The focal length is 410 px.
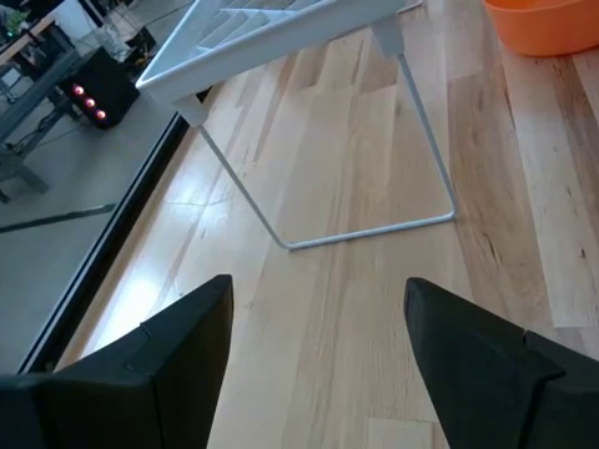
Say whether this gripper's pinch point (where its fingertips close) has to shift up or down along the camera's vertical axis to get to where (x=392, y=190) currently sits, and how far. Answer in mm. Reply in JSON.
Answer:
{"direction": "up", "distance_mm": 46}

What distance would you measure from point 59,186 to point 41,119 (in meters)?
0.785

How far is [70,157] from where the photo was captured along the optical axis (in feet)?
9.720

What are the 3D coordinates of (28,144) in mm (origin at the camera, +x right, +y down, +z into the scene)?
(-1947, -577, 2834)

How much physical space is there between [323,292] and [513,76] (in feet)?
0.748

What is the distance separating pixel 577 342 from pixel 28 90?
3467 mm

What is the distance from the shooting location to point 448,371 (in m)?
0.085

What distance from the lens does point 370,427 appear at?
0.666 ft

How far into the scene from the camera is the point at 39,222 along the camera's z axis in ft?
8.004

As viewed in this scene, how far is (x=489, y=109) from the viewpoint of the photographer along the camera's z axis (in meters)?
0.310

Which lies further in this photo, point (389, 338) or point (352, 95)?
point (352, 95)

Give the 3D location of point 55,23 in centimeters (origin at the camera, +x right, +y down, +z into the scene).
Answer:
(-183.8, -151.7, 298.6)

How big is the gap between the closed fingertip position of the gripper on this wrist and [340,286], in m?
0.160

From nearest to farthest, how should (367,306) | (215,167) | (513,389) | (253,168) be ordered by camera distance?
1. (513,389)
2. (367,306)
3. (253,168)
4. (215,167)

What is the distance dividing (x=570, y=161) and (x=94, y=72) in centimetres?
341.5

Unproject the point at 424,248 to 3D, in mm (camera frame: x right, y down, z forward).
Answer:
(79, 15, 257)

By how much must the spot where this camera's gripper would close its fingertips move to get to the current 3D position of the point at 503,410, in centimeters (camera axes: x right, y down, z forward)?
(2.7, 1.1, -4.1)

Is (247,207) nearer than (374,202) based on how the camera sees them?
No

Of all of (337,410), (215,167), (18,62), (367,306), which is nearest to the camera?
(337,410)

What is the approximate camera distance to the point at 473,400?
7.6 cm

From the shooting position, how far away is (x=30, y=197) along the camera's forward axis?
275.3cm

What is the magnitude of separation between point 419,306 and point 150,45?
166.97 inches

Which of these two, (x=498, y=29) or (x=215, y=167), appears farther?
(x=215, y=167)

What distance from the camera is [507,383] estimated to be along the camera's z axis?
67 millimetres

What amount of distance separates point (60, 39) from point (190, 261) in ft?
11.272

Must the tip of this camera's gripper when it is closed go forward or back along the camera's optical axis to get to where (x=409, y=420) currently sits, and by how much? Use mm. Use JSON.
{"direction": "forward", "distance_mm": 88}

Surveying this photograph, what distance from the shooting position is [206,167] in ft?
1.468
